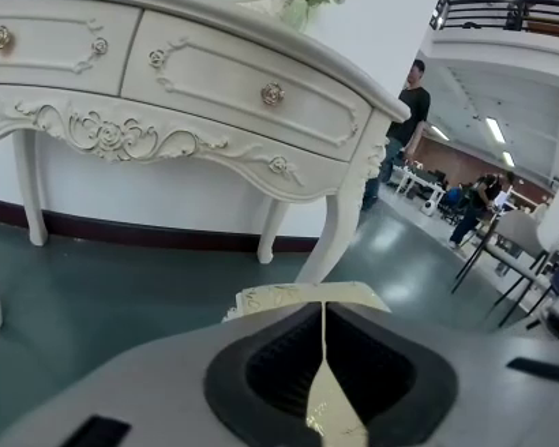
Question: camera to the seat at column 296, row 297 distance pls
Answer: 0.300m

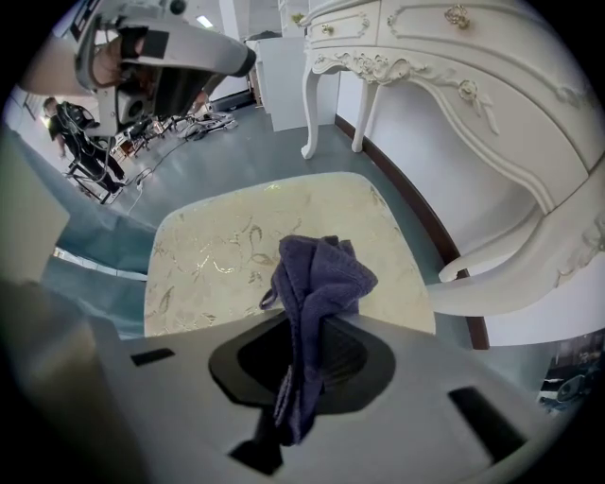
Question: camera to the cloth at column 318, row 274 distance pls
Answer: 0.100m

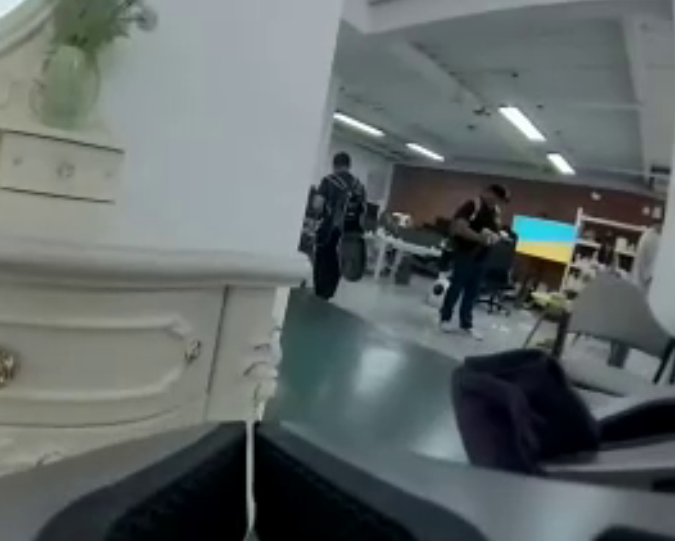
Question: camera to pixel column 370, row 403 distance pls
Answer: 1.850m

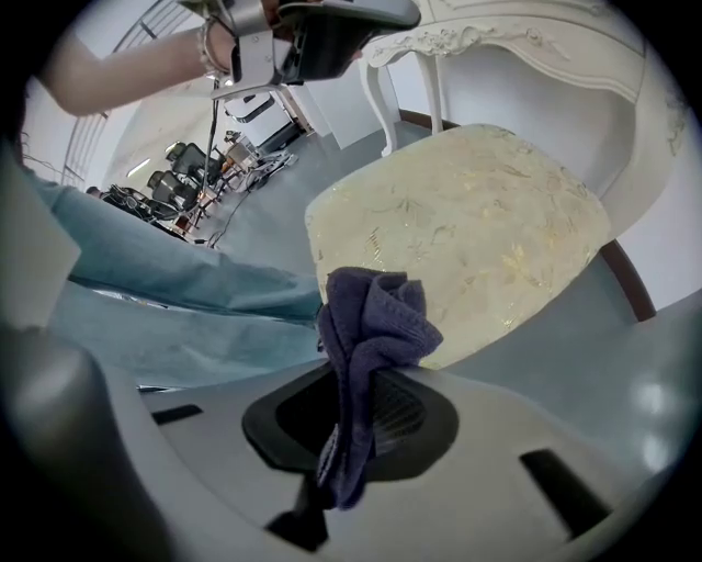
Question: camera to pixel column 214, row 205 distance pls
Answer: 2.318m

